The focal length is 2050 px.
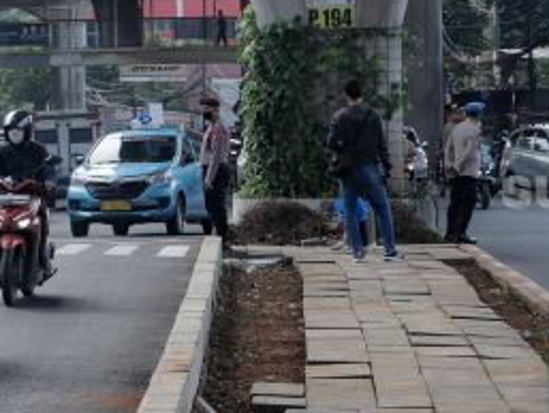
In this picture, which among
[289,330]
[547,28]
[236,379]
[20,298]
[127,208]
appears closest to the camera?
[236,379]

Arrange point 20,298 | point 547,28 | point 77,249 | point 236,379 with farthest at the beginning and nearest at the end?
point 547,28 → point 77,249 → point 20,298 → point 236,379

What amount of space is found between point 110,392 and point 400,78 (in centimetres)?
1471

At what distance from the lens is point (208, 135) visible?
21415mm

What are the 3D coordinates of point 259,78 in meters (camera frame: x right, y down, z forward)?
(-0.18, -1.52, 24.26)

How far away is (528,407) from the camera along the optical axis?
406 inches

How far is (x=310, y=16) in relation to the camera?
24.0 meters

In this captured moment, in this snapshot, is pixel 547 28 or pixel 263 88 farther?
pixel 547 28

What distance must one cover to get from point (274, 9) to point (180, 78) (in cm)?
5240

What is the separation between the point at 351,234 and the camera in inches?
755

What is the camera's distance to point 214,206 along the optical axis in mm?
21456

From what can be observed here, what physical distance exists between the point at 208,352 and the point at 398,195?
12546 millimetres

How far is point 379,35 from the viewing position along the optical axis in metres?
24.4

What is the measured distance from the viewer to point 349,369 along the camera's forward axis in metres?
11.4

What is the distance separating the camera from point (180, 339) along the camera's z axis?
1070cm

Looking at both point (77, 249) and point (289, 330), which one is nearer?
point (289, 330)

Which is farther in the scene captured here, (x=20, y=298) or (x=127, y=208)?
(x=127, y=208)

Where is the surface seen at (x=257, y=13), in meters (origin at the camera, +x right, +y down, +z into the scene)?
(-0.20, -2.29, 24.41)

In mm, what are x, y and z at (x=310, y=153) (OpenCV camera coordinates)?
(424, -626, 24036)

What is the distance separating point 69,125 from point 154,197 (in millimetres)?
25905

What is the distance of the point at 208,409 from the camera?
9.74m

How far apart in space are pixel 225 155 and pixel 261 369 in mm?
9964

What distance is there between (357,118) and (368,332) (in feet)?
18.8
